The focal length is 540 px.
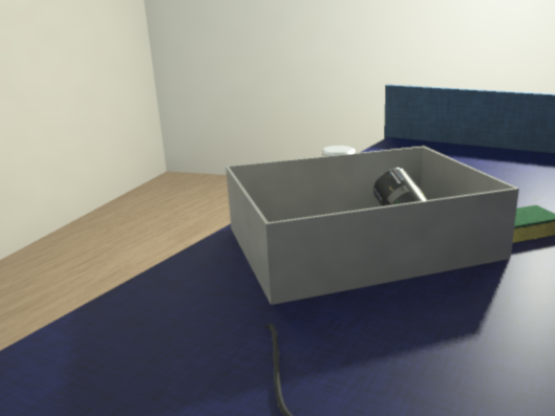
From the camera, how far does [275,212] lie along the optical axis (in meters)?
1.025

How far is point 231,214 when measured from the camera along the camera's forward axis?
0.990 m

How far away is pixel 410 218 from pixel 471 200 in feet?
0.338

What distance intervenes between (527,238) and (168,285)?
1.975 ft

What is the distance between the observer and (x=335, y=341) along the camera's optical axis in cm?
65.0

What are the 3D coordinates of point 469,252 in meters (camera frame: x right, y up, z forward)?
(0.298, -0.068, 0.806)

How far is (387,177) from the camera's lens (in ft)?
3.137

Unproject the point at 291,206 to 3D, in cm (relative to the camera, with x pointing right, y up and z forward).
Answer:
(2.7, 0.2, 102.9)

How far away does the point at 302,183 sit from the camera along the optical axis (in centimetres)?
102.0

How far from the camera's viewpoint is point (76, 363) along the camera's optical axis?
2.124ft

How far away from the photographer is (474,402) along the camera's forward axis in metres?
0.526

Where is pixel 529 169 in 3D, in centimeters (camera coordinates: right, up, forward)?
(63.7, 10.0, 130.0)

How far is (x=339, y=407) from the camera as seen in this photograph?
539 mm

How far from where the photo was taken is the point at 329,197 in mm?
1044

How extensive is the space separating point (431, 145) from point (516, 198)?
80.2 centimetres
